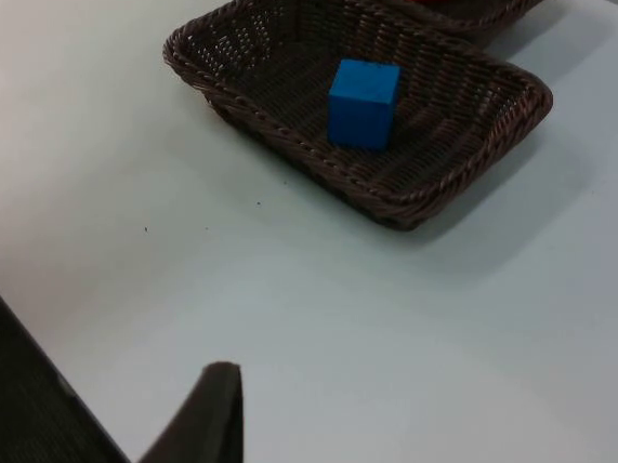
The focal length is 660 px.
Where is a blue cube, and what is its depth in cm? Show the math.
Location: (364, 89)
Edge pixels: (356, 146), (367, 61)
Size in pixels = √((367 - 356)² + (146 - 61)²) = 86 px
Real size ≈ 6.9 cm
Depth = focal length · real size / size in pixels = 660 · 6.9 / 86 = 53.0 cm
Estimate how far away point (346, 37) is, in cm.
62.9
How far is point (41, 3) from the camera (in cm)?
74.2
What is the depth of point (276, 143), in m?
0.507
